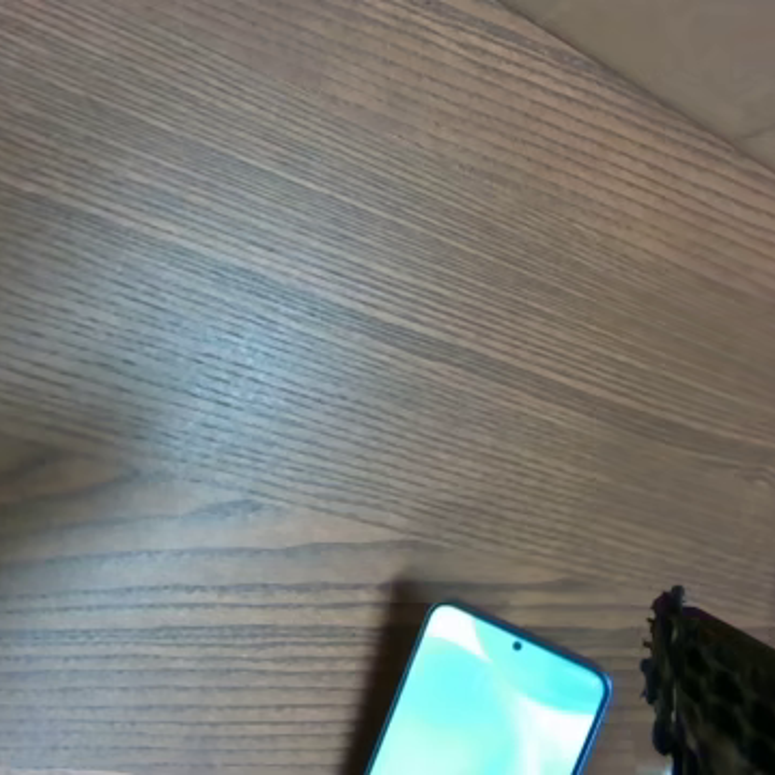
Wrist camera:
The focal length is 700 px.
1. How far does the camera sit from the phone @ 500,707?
32.8 cm.
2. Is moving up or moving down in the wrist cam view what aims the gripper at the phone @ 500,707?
Down.
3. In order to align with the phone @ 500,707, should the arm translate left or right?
Right.
